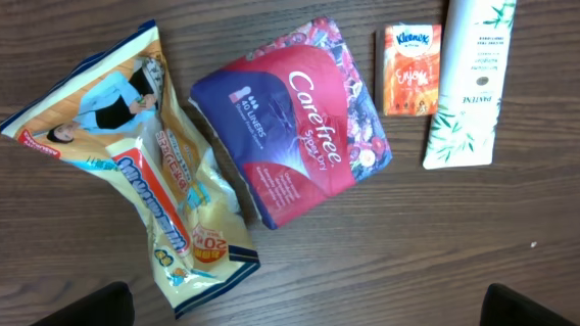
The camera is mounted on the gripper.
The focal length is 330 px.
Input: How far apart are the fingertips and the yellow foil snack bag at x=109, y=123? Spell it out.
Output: nineteen centimetres
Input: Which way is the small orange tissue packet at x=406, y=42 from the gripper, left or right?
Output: right
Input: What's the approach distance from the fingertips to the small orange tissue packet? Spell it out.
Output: twenty-three centimetres
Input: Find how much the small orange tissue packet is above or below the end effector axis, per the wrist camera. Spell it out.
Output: up six centimetres
